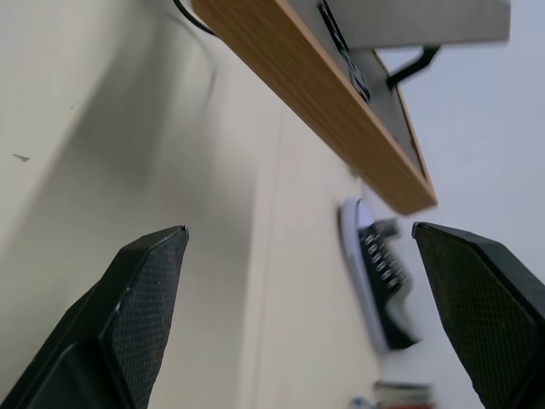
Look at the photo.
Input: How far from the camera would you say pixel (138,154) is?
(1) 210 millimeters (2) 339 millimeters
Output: (1)
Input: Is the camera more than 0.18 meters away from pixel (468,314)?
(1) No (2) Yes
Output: (1)
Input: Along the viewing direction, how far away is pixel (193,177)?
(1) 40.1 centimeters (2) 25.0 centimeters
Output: (2)
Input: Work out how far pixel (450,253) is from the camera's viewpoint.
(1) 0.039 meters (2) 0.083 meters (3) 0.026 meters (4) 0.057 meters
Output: (2)
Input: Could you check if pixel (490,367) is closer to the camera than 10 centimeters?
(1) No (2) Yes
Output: (2)
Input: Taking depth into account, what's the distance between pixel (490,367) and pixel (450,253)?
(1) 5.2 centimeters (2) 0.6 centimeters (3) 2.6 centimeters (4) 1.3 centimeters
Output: (3)
